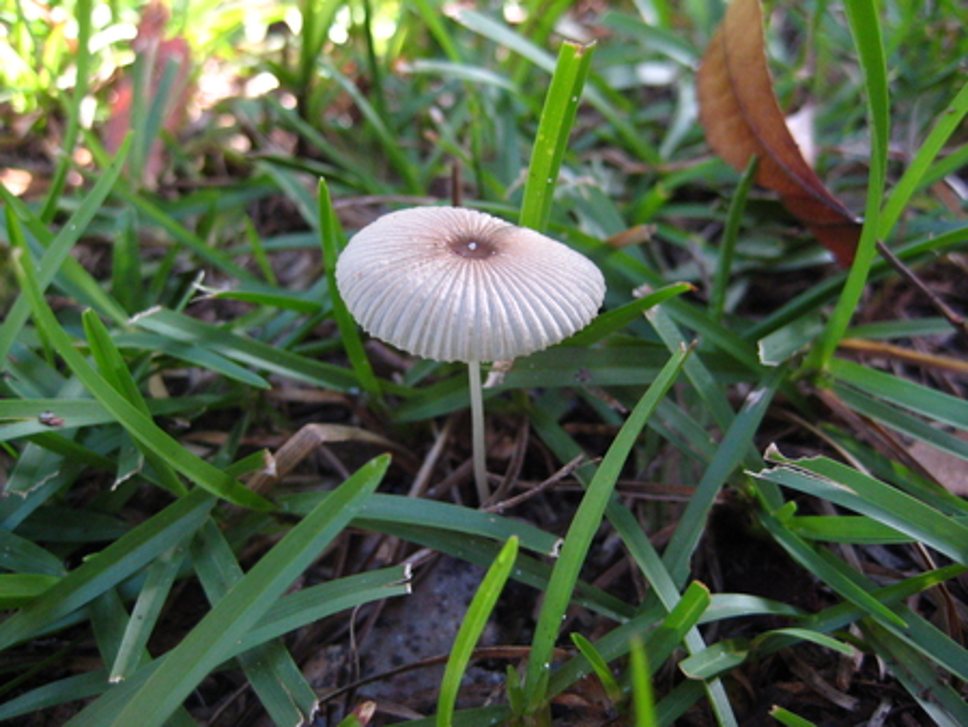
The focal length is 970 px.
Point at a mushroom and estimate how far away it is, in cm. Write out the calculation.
Location: (465, 291)
Opposite edges: (336, 263), (592, 317)
Size in the image = √((592 − 336)² + (317 − 263)²) = 262 px
Physical size ≈ 3.1 cm
Distance = focal length × physical size / size in the image = 970 × 3.1 / 262 = 11.5 cm
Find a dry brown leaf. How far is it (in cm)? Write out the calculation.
Location: (312, 444)
Opposite edges: (250, 478), (396, 444)
Size in the image = √((396 − 250)² + (478 − 444)²) = 150 px
Physical size ≈ 2.1 cm
Distance = focal length × physical size / size in the image = 970 × 2.1 / 150 = 13.6 cm
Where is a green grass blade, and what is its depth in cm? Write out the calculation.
Location: (586, 530)
Opposite edges: (530, 706), (685, 349)
Size in the image = √((685 − 530)² + (706 − 349)²) = 389 px
Physical size ≈ 4.6 cm
Distance = focal length × physical size / size in the image = 970 × 4.6 / 389 = 11.5 cm
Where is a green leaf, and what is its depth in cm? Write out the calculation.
Location: (127, 409)
Opposite edges: (13, 265), (267, 508)
Size in the image = √((267 − 13)² + (508 − 265)²) = 352 px
Physical size ≈ 4.4 cm
Distance = focal length × physical size / size in the image = 970 × 4.4 / 352 = 12.1 cm
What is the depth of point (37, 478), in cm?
13.2
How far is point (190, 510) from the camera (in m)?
0.130
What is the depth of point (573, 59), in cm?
12.9
